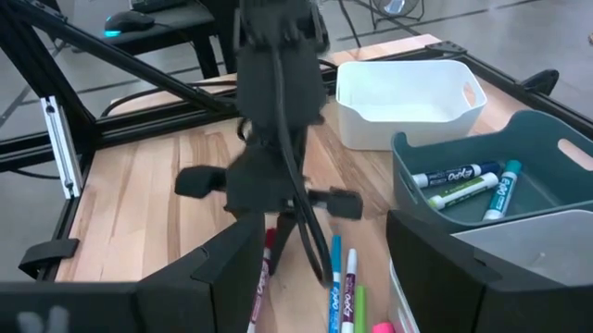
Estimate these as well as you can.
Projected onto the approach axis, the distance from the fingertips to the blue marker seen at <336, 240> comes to 188 millimeters.
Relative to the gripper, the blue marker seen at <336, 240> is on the right.
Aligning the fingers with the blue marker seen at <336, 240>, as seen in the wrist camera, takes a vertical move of 137 millimeters down.
